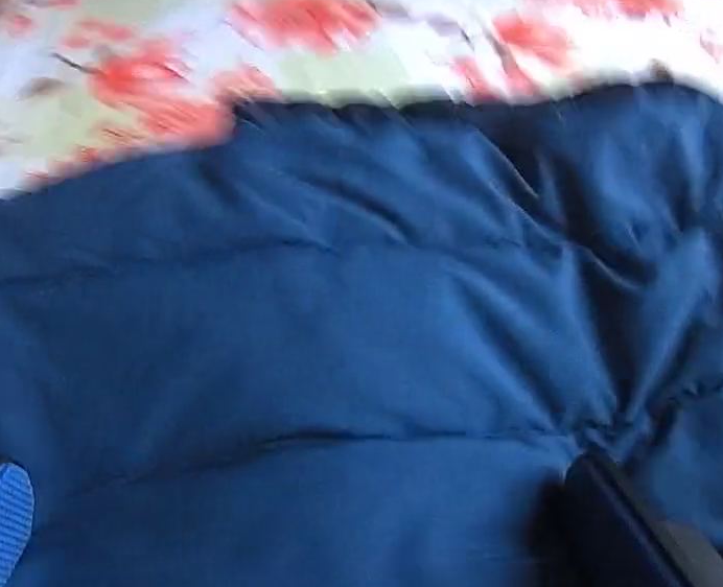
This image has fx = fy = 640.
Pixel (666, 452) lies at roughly 11.7 cm from the camera.
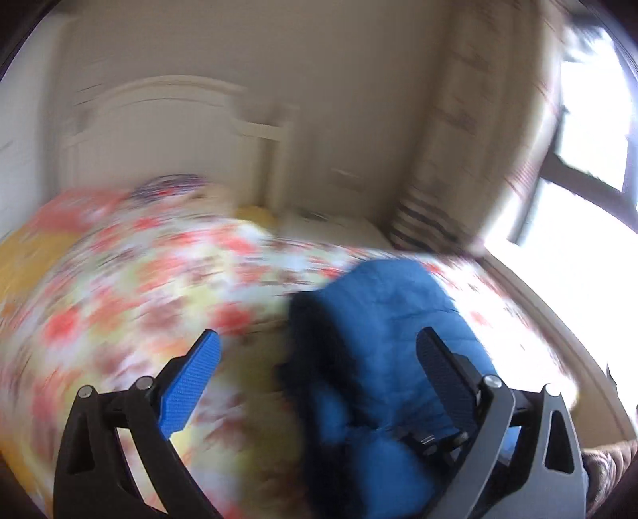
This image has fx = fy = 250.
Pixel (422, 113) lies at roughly 111.1 cm from the camera.
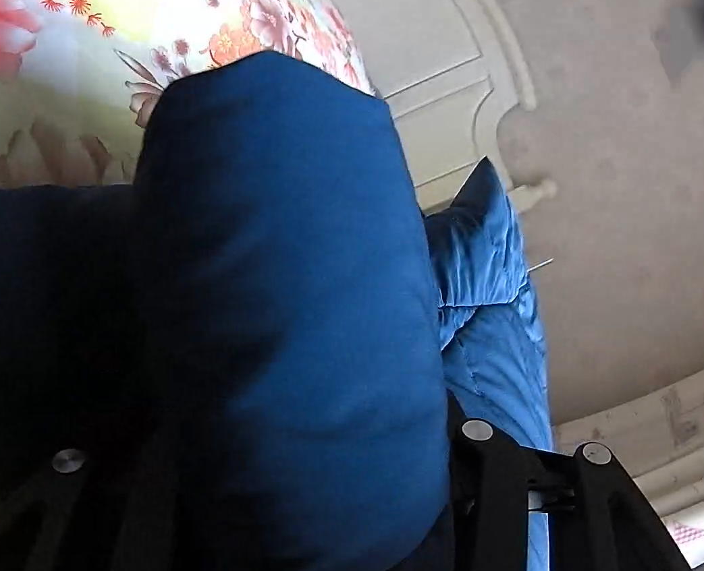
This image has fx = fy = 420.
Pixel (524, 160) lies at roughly 123.5 cm from the camera.
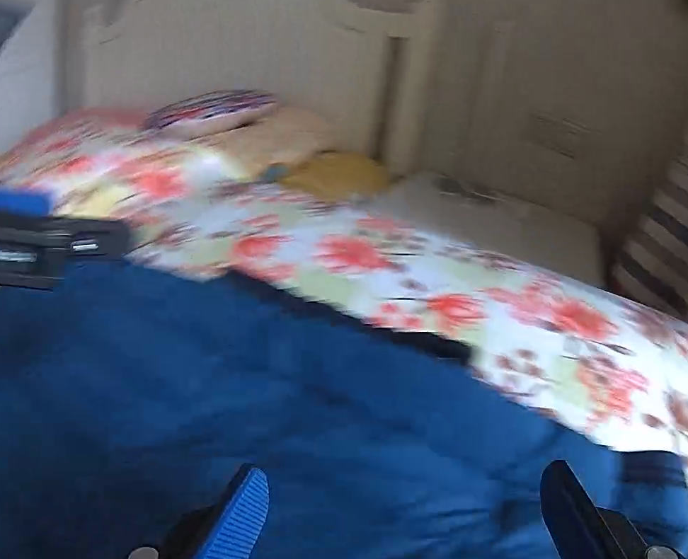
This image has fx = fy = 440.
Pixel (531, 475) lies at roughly 19.5 cm from the camera.
